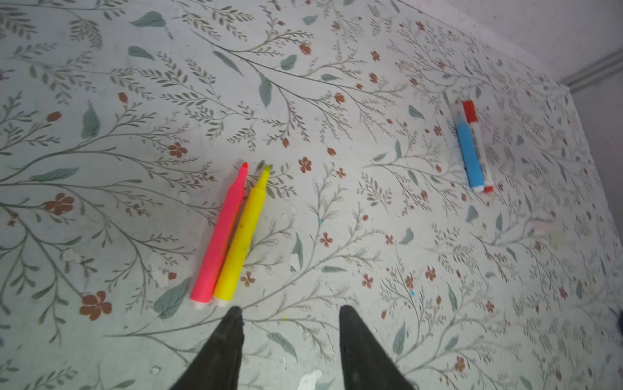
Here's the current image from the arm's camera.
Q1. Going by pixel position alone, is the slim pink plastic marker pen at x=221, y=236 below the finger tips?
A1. No.

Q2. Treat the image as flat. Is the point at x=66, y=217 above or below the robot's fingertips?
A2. Above.

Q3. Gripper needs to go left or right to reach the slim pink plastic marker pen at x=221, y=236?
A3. Left.

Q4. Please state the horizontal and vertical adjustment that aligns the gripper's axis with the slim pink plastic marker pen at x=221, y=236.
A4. 6.0 cm to the left, 2.7 cm down.

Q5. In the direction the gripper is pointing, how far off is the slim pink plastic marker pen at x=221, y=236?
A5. 9.0 cm.

